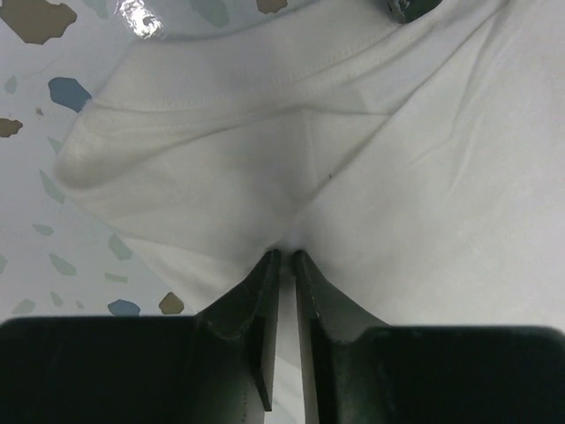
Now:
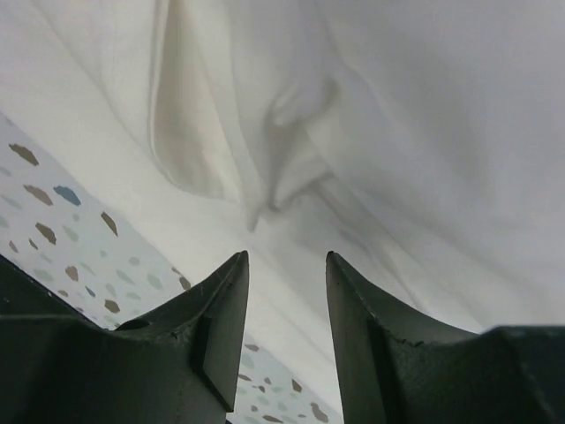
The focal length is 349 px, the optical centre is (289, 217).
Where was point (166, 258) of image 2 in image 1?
out of view
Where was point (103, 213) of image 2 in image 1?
out of view
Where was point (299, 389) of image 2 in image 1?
out of view
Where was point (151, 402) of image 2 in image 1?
on the gripper
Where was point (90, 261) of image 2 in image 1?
out of view
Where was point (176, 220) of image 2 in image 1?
out of view
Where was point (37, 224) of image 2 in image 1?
out of view
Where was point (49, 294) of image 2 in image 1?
out of view
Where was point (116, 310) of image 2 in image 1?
out of view
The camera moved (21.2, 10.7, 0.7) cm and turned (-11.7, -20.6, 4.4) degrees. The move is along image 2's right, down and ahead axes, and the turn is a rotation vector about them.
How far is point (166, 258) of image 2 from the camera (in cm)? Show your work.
Same point in image 1: out of view, so can't triangulate
Depth ≈ 22.0 cm
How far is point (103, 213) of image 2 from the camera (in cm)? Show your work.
Same point in image 1: out of view, so can't triangulate
Depth ≈ 21.4 cm
